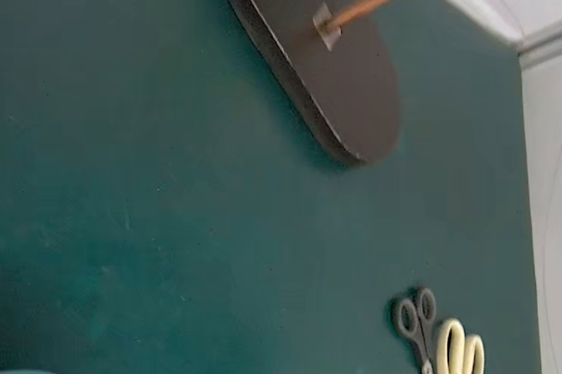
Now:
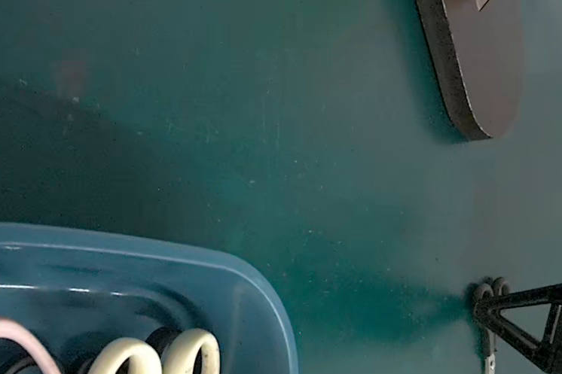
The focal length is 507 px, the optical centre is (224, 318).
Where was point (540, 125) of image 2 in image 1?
[441, 129]
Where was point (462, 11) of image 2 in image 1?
[311, 54]
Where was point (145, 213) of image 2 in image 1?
out of view
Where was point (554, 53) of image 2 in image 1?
[443, 58]
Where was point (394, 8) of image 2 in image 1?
[240, 69]
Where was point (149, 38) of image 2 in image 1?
out of view
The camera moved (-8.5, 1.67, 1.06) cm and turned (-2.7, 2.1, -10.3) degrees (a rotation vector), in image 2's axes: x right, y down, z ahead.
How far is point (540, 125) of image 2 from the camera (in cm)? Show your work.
Same point in image 1: (441, 129)
Lens distortion: small, but non-square pixels can throw off triangulation
Estimated depth ~ 51.5 cm
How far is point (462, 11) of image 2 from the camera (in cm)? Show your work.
Same point in image 1: (311, 54)
Lens distortion: small, but non-square pixels can throw off triangulation
Estimated depth ~ 35.8 cm
